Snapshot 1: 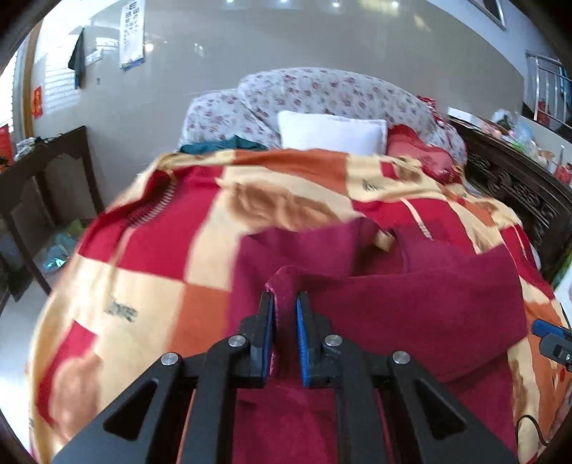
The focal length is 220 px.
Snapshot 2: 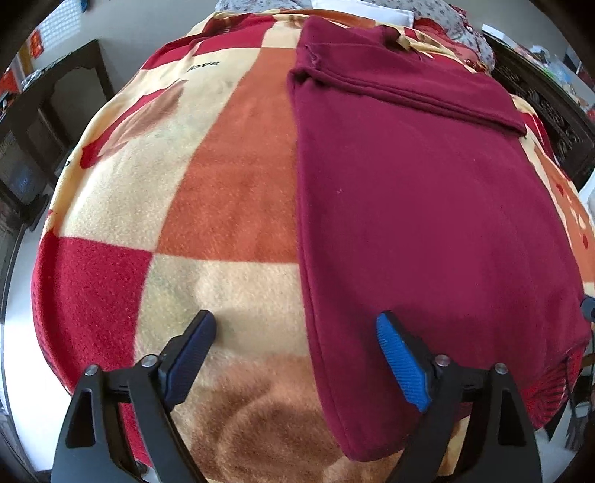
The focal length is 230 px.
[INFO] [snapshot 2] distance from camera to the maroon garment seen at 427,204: 15.0 centimetres
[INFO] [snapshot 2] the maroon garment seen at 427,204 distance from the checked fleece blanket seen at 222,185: 15.0 centimetres
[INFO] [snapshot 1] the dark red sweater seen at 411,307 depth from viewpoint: 14.3 centimetres
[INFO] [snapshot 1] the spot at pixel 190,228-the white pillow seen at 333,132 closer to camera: the spot at pixel 190,228
